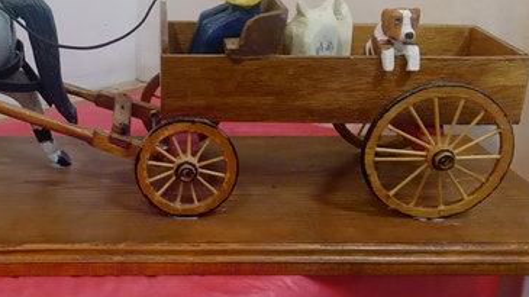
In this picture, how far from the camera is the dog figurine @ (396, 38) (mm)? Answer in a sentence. From the lens, the dog figurine @ (396, 38) is about 804 millimetres away.
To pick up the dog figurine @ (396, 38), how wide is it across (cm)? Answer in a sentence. The real width of the dog figurine @ (396, 38) is roughly 4.2 centimetres.
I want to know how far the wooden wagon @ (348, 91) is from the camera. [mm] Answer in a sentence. From where the picture was taken, the wooden wagon @ (348, 91) is about 807 millimetres away.
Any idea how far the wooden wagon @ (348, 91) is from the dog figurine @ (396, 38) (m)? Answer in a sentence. Measured point to point, the wooden wagon @ (348, 91) and the dog figurine @ (396, 38) are 0.048 metres apart.
